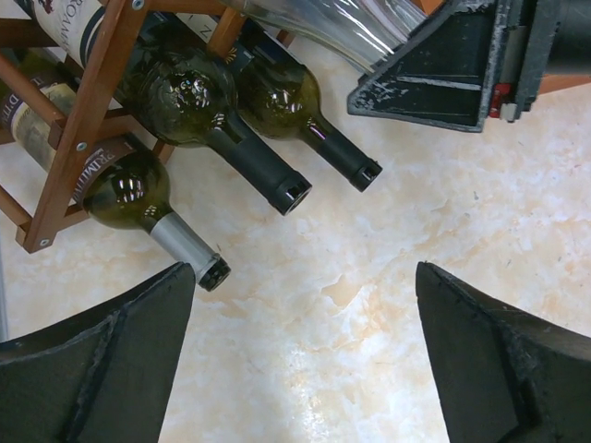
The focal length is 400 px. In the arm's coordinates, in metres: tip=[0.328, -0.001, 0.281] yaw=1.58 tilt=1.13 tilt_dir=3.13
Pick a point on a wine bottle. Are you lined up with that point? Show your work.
Wine bottle: at (121, 191)
Spot straight below the gripper: (292, 307)
Gap right in the image ~ -0.140 m
Gap up in the image ~ 0.084 m
Image right, in the arm's axes = (cos(yaw), sin(yaw)) = (cos(1.58), sin(1.58)) = (-0.009, 1.000)
Image up, in the arm's axes = (-sin(yaw), cos(yaw)) = (-1.000, -0.009)
Move = gap right * image right + gap up * image up = -0.140 * (-0.009, 1.000) + 0.084 * (-1.000, -0.009) = (-0.083, -0.141) m
New position = tip + move = (0.328, -0.001) + (-0.083, -0.141) = (0.245, -0.142) m
Distance to move = sqrt((-0.083)**2 + (-0.141)**2) = 0.164 m
Lined up (within 0.02 m)? 0.164 >= 0.02, so no
